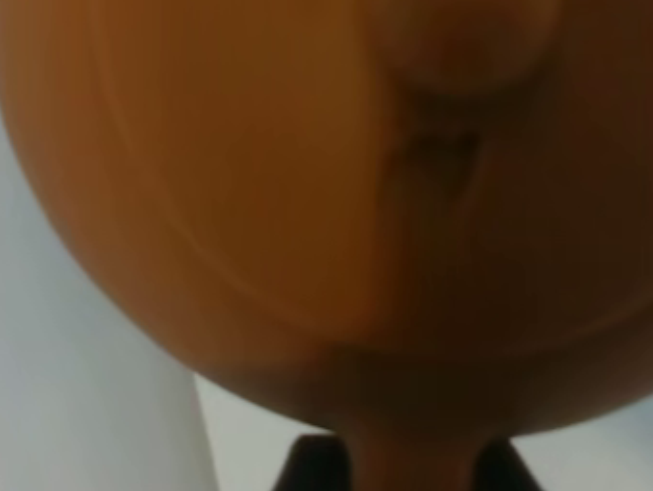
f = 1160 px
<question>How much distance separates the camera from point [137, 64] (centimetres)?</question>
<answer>Estimated at 9.4 centimetres.</answer>
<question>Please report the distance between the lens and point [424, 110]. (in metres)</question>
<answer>0.091 metres or so.</answer>
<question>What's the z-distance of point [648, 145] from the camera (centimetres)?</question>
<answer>I'd estimate 9.4 centimetres.</answer>
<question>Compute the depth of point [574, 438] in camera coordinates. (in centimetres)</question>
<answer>I'd say 25.2 centimetres.</answer>
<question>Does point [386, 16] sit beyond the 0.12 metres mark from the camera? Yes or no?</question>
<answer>No.</answer>
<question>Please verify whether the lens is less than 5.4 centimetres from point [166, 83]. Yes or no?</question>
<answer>No.</answer>
